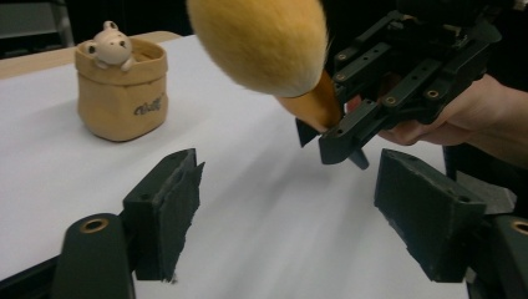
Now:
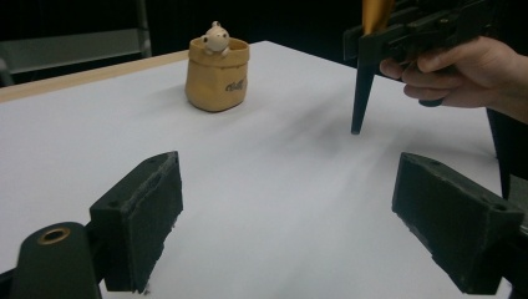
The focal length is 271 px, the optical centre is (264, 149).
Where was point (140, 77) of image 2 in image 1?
[15, 88]
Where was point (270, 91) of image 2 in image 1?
[202, 104]
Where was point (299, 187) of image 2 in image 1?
[232, 258]
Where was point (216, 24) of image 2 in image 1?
[109, 25]
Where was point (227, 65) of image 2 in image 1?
[132, 82]
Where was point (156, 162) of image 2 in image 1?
on the gripper
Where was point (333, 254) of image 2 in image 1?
out of view
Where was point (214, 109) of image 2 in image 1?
[122, 138]
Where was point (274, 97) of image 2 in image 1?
[206, 113]
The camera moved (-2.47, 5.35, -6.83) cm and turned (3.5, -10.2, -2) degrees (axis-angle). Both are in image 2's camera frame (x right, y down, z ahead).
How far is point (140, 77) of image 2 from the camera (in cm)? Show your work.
Same point in image 1: (15, 88)
Lens distortion: small
With the camera's turn undone = (15, 88) rotated by (-3.5, 10.2, 2) degrees = (96, 105)
Shift in x = 96 - 140 = -44 px
Pixels from centre = 96 - 264 = -168 px
Depth = (focal length * move right - pixels from centre * move ahead) / shift = (271 * (-2.47) - (-168) * (-6.83)) / (-44) = (-669.37 - 1147.44) / (-44) = -1816.81 / (-44) = 41.3 cm
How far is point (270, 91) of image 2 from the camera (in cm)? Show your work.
Same point in image 1: (202, 104)
Lens distortion: small
With the camera's turn undone = (202, 104) rotated by (-3.5, 10.2, 2) degrees = (253, 121)
Shift in y = 121 - 91 = 30 px
Pixels from centre = 121 - 149 = -28 px
Depth = (focal length * move down - pixels from centre * move ahead) / shift = (271 * 5.35 - (-28) * (-6.83)) / 30 = (1449.85 - 191.24) / 30 = 1258.61 / 30 = 42.0 cm
